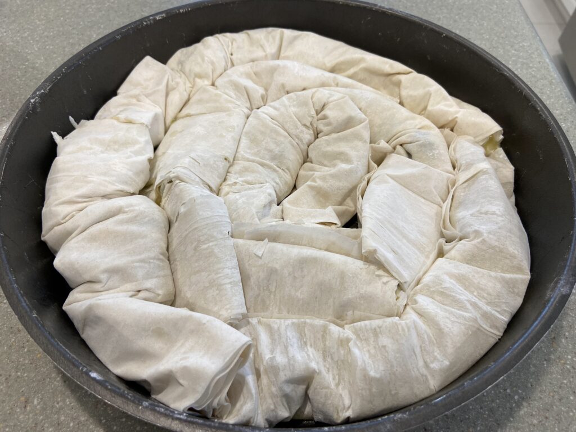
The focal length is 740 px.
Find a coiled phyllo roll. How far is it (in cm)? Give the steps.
Position in the image: (278, 232)
Edge pixels: (43, 211), (526, 253)
Size in pixels = √((526 − 43)² + (253 − 211)²) = 485 px
True size ≈ 26.0 cm
Depth = focal length × true size / size in pixels = 740 × 26.0 / 485 = 39.7 cm
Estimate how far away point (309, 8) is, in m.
0.51
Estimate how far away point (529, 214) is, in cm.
43.6
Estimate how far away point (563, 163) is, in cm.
41.0
